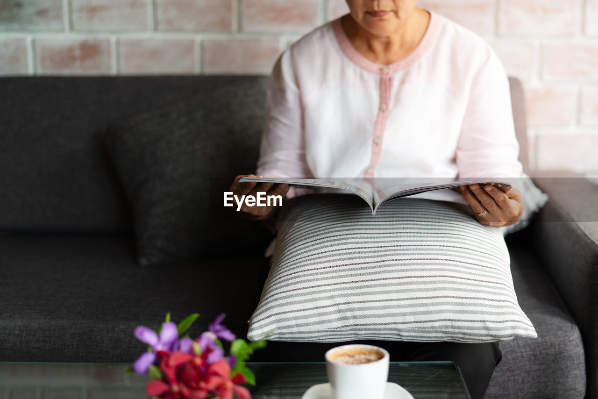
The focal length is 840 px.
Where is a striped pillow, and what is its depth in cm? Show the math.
Location: (386, 275)
Edges: (271, 268), (510, 280)
Apparent size = sqrt((510 - 271)^2 + (280 - 268)^2) = 239 px
Actual size ≈ 35.2 cm
Distance from the camera = focal length * actual size / apparent size = 840 * 35.2 / 239 = 123.7 cm
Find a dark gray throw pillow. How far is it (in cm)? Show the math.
Location: (190, 174)
Edges: (168, 264), (217, 84)
Apparent size = sqrt((217 - 168)^2 + (264 - 84)^2) = 187 px
Actual size ≈ 38.7 cm
Distance from the camera = focal length * actual size / apparent size = 840 * 38.7 / 187 = 173.8 cm
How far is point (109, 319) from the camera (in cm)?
143.8
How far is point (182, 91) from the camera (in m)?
1.906
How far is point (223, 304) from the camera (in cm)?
149.9
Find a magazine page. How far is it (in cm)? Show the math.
Location: (420, 186)
Edges: (374, 191), (509, 183)
Apparent size = sqrt((509 - 374)^2 + (191 - 183)^2) = 135 px
Actual size ≈ 20.8 cm
Distance from the camera = focal length * actual size / apparent size = 840 * 20.8 / 135 = 129.4 cm
